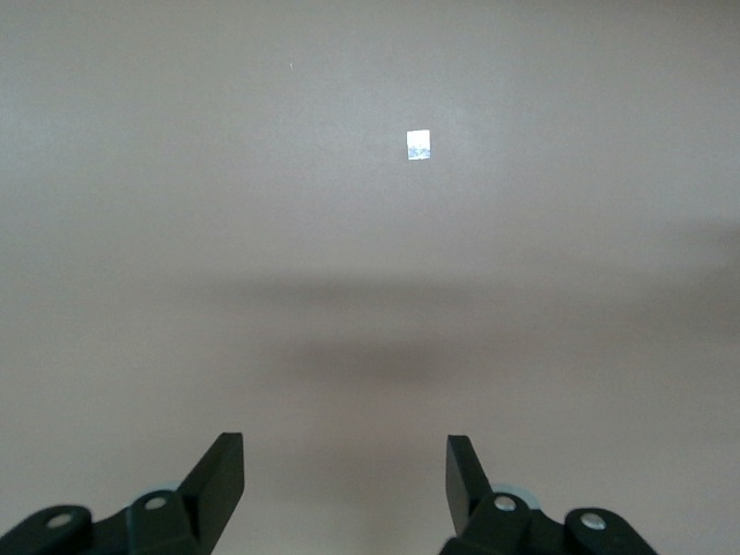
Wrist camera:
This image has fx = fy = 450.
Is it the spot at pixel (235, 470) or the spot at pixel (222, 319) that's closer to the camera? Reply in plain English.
The spot at pixel (235, 470), it seems.
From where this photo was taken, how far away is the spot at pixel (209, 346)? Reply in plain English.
Approximately 54.3 cm.
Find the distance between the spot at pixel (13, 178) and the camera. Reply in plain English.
Its depth is about 50.6 cm.
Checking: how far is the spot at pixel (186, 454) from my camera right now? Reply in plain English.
57.3 cm.
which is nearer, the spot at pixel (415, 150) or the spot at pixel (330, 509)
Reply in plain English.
That's the spot at pixel (415, 150).
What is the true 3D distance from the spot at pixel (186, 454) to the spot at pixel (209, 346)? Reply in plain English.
Estimated: 15.3 cm.
